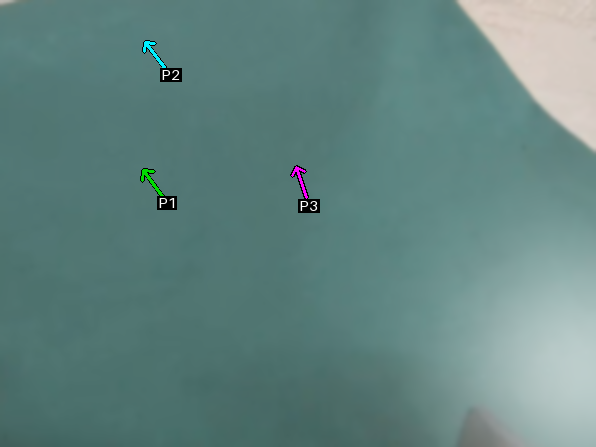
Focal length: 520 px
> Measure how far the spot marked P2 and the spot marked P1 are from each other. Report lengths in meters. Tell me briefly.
Estimated: 0.057 metres.
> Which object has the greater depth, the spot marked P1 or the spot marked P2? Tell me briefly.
Farther: the spot marked P2
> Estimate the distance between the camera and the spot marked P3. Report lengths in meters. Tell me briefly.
0.163 metres, roughly.
